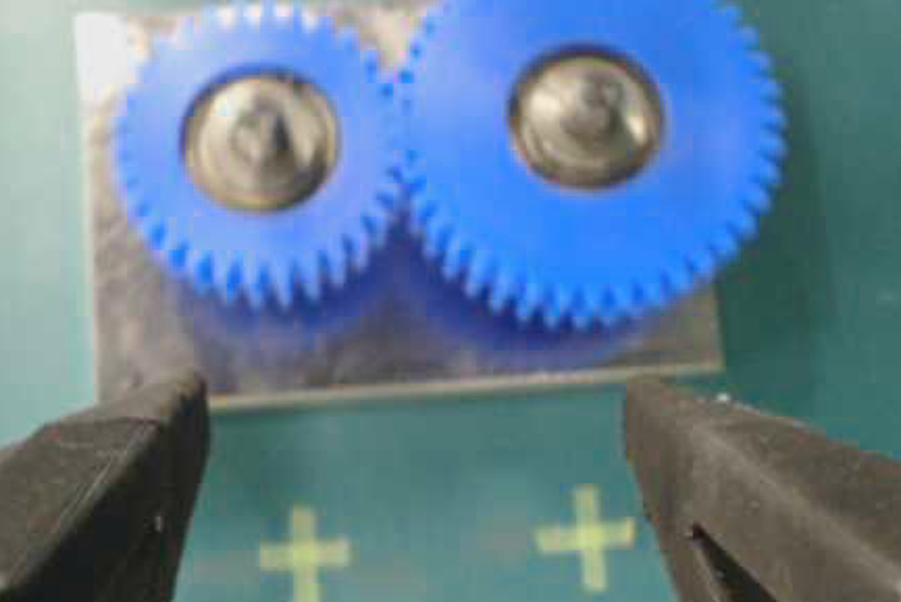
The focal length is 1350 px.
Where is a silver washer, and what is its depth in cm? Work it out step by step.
Position in the image: (261, 132)
Edge pixels: (184, 142), (338, 142)
Span in the image = 338 − 184 = 154 px
Physical span ≈ 3.3 cm
Distance = focal length × physical span ÷ span in the image = 1350 × 3.3 ÷ 154 = 28.9 cm
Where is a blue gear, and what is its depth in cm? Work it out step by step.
Position in the image: (583, 257)
Edge pixels: (409, 143), (783, 121)
Span in the image = √((783 − 409)² + (143 − 121)²) = 375 px
Physical span ≈ 8.2 cm
Distance = focal length × physical span ÷ span in the image = 1350 × 8.2 ÷ 375 = 29.5 cm
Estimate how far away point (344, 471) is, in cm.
34.1
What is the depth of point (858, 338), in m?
0.35
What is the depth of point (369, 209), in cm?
28.8
